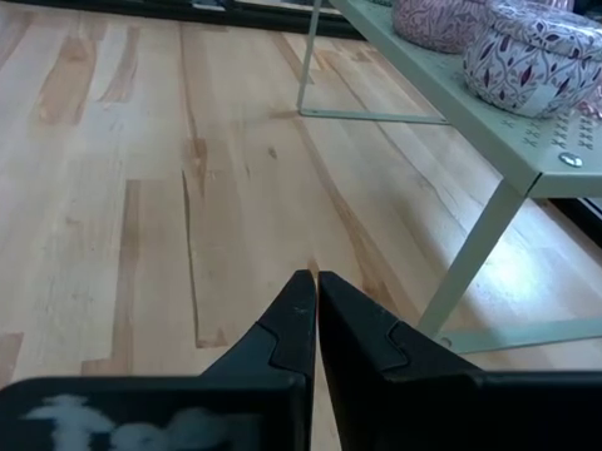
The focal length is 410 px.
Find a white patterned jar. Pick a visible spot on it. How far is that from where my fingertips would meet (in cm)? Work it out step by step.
Where the fingertips would meet: at (324, 293), depth ≈ 10.9 cm
White patterned jar: at (536, 57), depth ≈ 17.3 cm
Ahead = object depth − fingertip depth = 17.3 − 10.9 = 6.4 cm
Right of the fingertips ≈ 9.7 cm
Down from the fingertips ≈ -9.0 cm
Straight-line distance = √(ahead² + right² + down²) = √(6.4² + 9.7² + (-9.0)²) = 14.7 cm
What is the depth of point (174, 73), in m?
0.479
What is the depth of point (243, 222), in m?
0.306
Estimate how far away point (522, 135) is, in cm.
17.8
